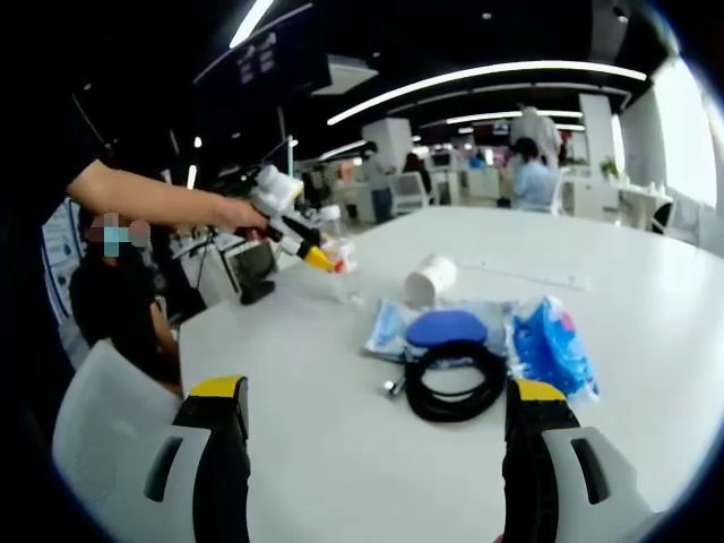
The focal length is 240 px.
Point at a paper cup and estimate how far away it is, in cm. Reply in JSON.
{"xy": [436, 274], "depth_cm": 34.8}
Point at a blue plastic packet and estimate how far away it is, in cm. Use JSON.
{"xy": [549, 353], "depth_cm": 18.5}
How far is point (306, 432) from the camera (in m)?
0.205
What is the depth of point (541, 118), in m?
1.553
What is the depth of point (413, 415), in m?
0.208
